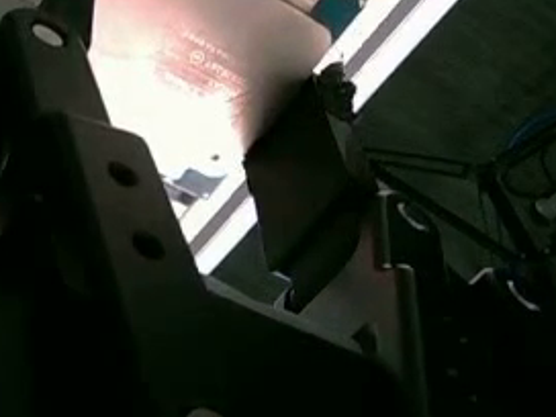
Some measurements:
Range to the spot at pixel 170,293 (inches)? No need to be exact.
3 inches

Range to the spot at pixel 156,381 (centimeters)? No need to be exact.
7 centimeters

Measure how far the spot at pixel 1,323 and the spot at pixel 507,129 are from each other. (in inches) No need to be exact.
58 inches

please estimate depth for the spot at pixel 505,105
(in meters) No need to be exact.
1.45 meters

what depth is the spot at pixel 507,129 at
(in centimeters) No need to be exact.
148 centimeters

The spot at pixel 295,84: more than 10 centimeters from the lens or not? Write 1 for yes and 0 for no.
1

